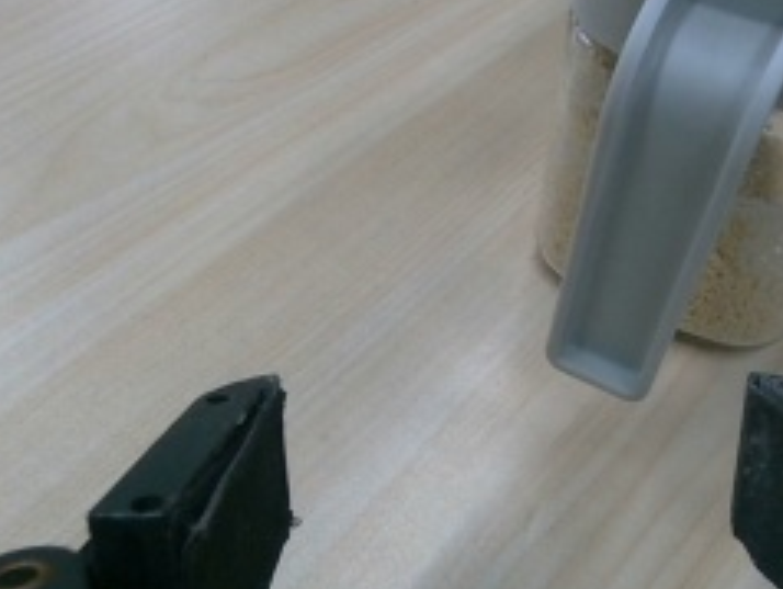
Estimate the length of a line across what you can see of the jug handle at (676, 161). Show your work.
Physical size ~ 2.3 cm
Edge pixels: (601, 128), (736, 189)
Size in the image = sqrt((736 - 601)**2 + (189 - 128)**2) = 148 px
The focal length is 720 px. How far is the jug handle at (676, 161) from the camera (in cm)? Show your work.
Distance from the camera = focal length * physical size / size in the image = 720 * 2.3 / 148 = 11.2 cm
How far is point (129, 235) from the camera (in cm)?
19.7
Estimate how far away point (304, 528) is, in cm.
15.0
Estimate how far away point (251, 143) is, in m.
0.221
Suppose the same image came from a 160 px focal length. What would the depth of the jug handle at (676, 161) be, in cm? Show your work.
Distance from the camera = focal length * physical size / size in the image = 160 * 2.3 / 148 = 2.5 cm
